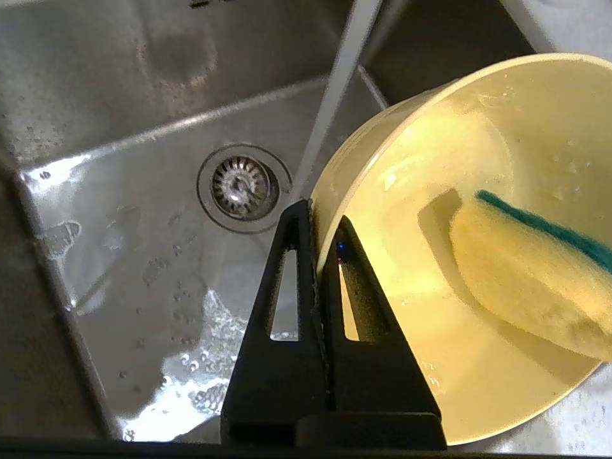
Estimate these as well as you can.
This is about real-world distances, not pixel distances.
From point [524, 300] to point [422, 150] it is 2.6 inches.
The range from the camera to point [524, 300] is 5.8 inches.
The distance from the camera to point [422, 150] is 6.6 inches.
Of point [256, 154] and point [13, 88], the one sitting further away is point [256, 154].
